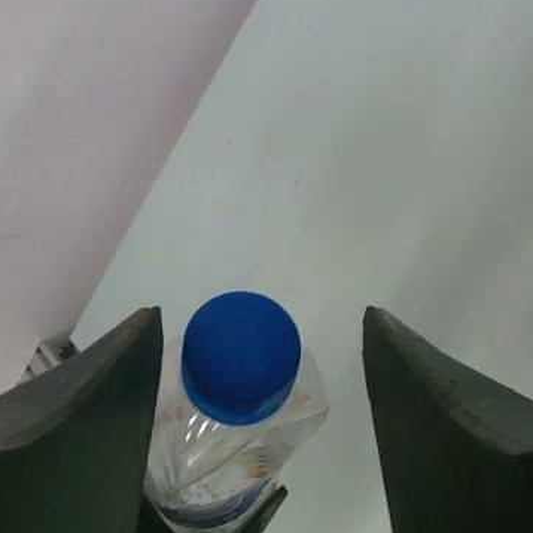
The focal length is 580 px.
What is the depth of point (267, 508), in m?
0.30
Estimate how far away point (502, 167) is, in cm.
46.8
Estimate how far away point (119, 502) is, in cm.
10.7
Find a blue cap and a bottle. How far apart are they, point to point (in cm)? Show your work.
Blue cap: at (240, 340), depth ~ 14.6 cm
Bottle: at (240, 399), depth ~ 14.1 cm
Gap in the image plane ~ 1.4 cm
Depth gap = 14.6 - 14.1 = 0.5 cm
Distance = sqrt(gap in the image plane**2 + depth gap**2) = sqrt(1.4**2 + 0.5**2) = 1.5 cm
